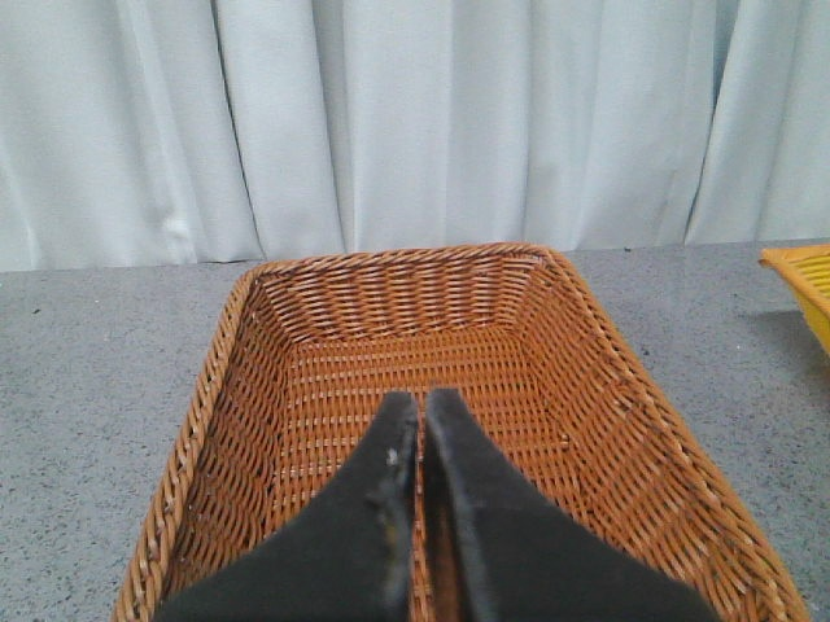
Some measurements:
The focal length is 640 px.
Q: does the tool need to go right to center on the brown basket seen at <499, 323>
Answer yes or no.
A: yes
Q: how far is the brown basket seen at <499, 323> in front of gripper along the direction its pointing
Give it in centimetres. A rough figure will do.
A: 35 cm
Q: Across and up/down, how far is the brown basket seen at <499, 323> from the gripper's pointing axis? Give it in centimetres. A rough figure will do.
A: right 7 cm, down 13 cm
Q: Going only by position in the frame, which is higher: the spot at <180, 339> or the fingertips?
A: the spot at <180, 339>
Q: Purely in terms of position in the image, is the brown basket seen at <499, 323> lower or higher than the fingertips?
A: higher
